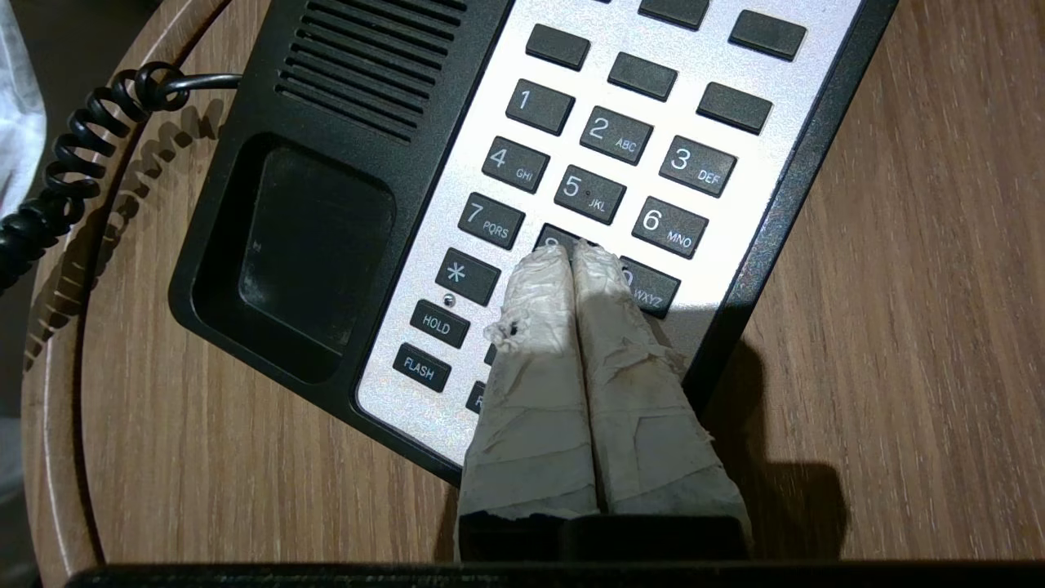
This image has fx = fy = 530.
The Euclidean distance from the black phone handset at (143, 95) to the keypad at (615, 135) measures 17 centimetres.
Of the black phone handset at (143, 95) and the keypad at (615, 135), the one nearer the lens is the keypad.
